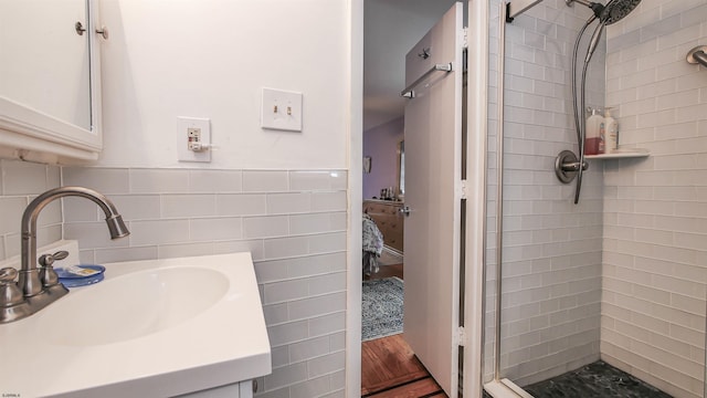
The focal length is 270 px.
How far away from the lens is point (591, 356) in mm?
1528

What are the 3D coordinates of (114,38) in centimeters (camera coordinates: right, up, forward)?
(-71, 48, 81)

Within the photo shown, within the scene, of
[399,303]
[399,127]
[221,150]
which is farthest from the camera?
[399,127]

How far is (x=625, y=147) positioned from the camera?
1427 millimetres

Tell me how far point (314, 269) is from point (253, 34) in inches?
34.0

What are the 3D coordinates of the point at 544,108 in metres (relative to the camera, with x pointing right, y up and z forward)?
(0.96, 0.46, 1.39)

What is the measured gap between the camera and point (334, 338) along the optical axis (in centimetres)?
109

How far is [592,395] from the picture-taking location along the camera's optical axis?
4.51 ft

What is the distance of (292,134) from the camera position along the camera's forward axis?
101 centimetres

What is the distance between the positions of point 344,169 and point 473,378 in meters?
1.20

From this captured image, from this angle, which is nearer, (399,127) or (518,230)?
(518,230)

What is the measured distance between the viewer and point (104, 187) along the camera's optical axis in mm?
810

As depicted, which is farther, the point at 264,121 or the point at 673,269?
the point at 673,269

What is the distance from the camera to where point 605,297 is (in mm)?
1521

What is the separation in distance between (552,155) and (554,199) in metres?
0.23

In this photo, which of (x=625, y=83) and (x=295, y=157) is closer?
(x=295, y=157)

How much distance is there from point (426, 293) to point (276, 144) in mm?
1229

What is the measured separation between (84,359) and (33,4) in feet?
2.19

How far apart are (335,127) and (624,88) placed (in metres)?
1.56

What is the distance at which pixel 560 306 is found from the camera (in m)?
1.48

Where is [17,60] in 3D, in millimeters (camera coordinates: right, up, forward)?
(-582, 240, 474)

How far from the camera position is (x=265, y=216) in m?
0.98

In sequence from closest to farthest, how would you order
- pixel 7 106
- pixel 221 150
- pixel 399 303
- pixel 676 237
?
pixel 7 106 → pixel 221 150 → pixel 676 237 → pixel 399 303
